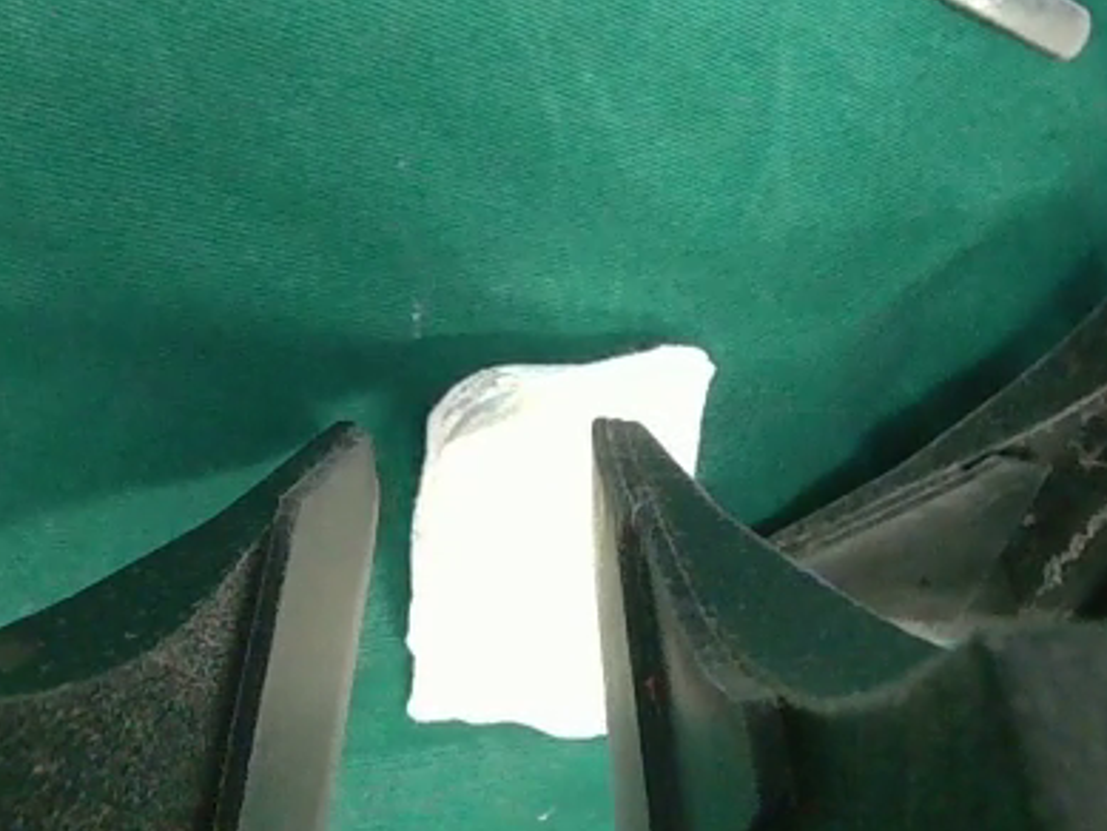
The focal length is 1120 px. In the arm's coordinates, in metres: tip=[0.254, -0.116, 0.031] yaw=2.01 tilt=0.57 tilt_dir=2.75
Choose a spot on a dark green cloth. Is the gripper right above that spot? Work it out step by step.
Dark green cloth: at (160, 55)
Spot straight below the gripper: (442, 393)
Error right in the image ≈ -0.031 m
Error up in the image ≈ 0.053 m
Image right, in the arm's axes = (cos(yaw), sin(yaw)) = (cos(2.01), sin(2.01)) = (-0.425, 0.905)
Image up, in the arm's axes = (-sin(yaw), cos(yaw)) = (-0.905, -0.425)
Move = error right · image right + error up · image up = -0.031 · (-0.425, 0.905) + 0.053 · (-0.905, -0.425) = (-0.035, -0.051) m
Goal = tip + move = (0.254, -0.116) + (-0.035, -0.051) = (0.219, -0.167) m
Distance to move = √((-0.035)² + (-0.051)²) = 0.062 m
Lined up (within 0.02 m)? 0.062 ≥ 0.02, so no
